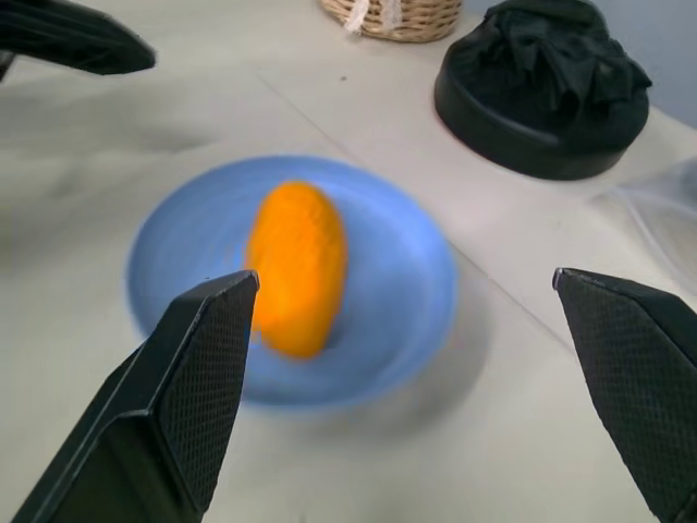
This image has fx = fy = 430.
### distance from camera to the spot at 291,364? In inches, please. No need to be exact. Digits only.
9

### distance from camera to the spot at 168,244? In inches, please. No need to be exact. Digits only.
10

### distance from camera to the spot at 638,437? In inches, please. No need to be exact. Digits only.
3

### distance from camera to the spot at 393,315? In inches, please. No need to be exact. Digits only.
10

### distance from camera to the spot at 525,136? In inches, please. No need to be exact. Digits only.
14

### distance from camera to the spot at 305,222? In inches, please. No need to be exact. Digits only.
9

